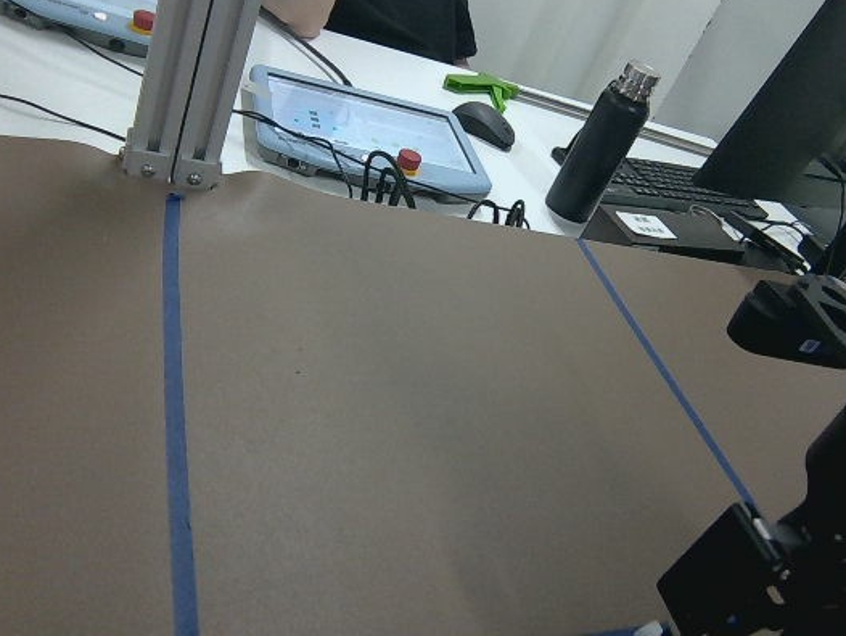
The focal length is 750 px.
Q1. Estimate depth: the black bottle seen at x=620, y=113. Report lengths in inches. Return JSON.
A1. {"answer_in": 38.5}

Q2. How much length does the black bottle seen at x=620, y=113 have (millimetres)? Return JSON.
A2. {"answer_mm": 231}

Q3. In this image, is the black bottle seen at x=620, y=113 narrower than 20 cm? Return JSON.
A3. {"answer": true}

